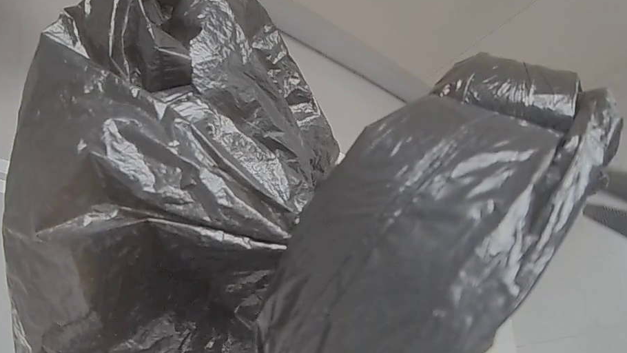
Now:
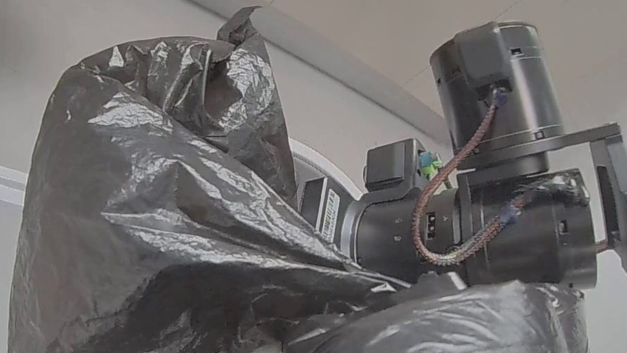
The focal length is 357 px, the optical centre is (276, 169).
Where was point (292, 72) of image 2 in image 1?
[318, 68]
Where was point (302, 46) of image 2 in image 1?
[323, 40]
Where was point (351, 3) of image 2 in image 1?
out of view
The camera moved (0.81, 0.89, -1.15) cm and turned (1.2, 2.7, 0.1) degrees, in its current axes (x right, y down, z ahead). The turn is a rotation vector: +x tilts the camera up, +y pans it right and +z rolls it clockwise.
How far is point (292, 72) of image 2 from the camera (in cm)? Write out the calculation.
In image 1: (318, 68)
Lens distortion: small
Corrected for the turn = (318, 68) rotated by (-1.2, -2.7, -0.1) degrees = (301, 76)
Disparity in x = 301 − 292 = 9 px, too small to triangulate
Depth ≈ 76.6 cm
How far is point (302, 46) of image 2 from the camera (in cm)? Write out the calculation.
In image 1: (323, 40)
Lens distortion: small
Corrected for the turn = (323, 40) rotated by (-1.2, -2.7, -0.1) degrees = (305, 49)
Disparity in x = 305 − 302 = 3 px, too small to triangulate
Depth ≈ 76.9 cm
